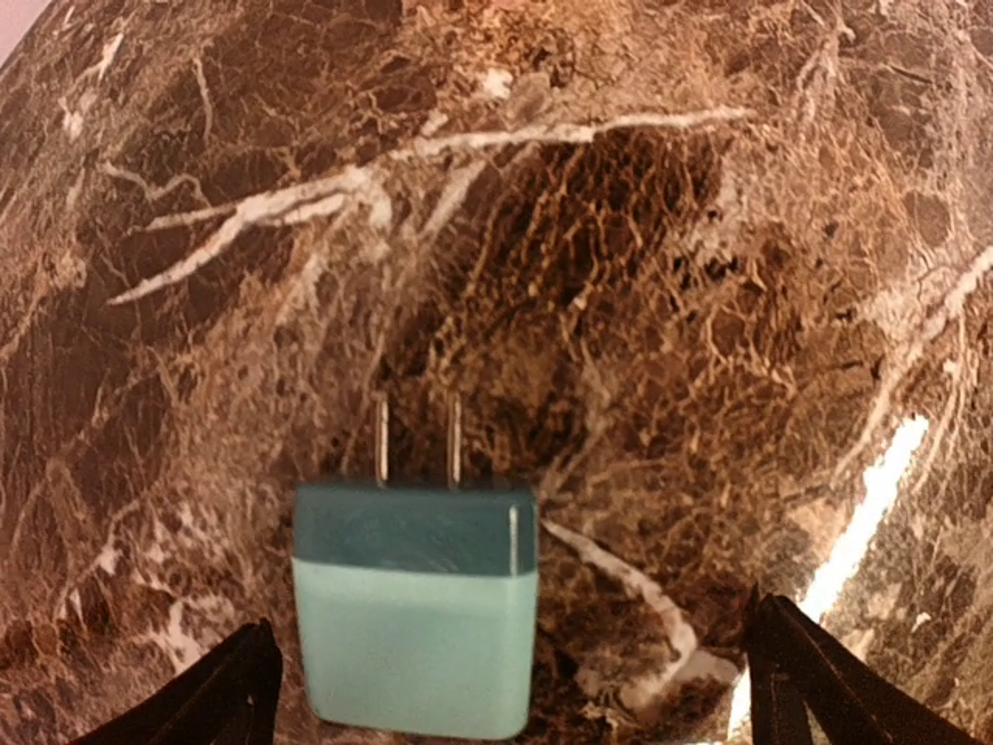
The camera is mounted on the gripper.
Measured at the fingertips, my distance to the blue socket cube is 0.03 meters.
